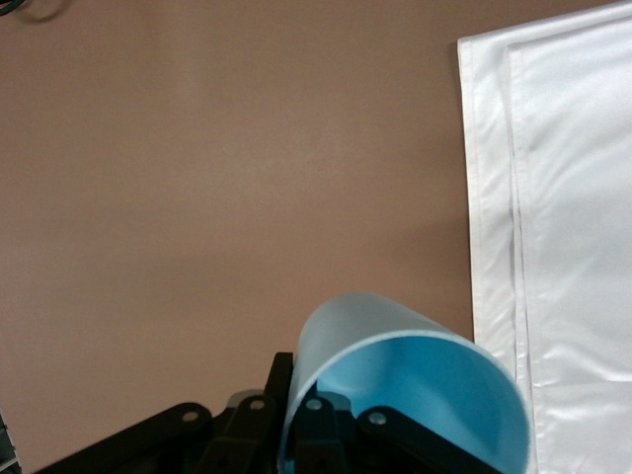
Q1. Between point <563, 370> and point <258, 212>, how far is it?
Options: 0.22 m | 0.38 m
A1. 0.38 m

Q2. Please identify which of point <564, 398> and point <360, 387> is nearest the camera.
Options: point <360, 387> | point <564, 398>
A2. point <360, 387>

Q3. Depth difference? point <81, 305> vs. point <563, 370>.
Options: 0.07 m | 0.12 m
A3. 0.12 m

Q4. Please report the distance between the lens and point <381, 255>.
Options: 0.43 m | 2.91 m | 0.81 m | 1.53 m
A4. 0.43 m

Q5. How far back from the lens is point <258, 212>?
Options: 0.45 m | 0.83 m
A5. 0.45 m

